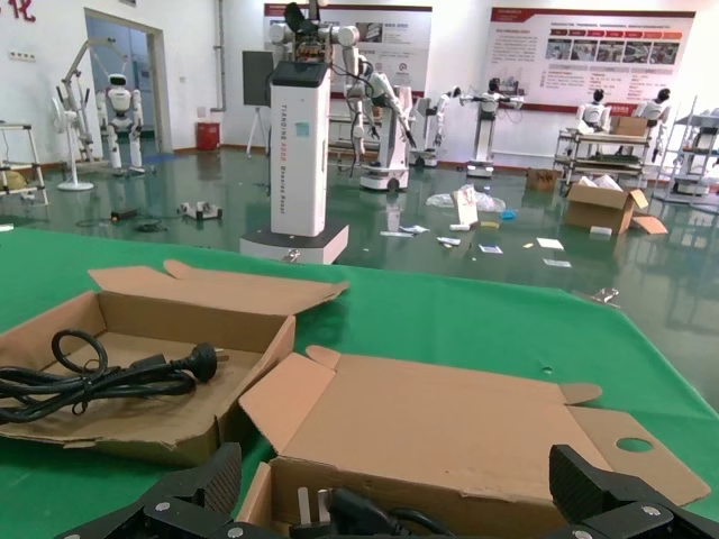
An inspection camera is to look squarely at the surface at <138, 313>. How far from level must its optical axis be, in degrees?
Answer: 5°.
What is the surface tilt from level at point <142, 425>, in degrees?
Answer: 2°.
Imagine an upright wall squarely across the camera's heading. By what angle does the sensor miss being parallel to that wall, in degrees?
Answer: 20°.
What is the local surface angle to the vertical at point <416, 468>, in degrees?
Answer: 76°.
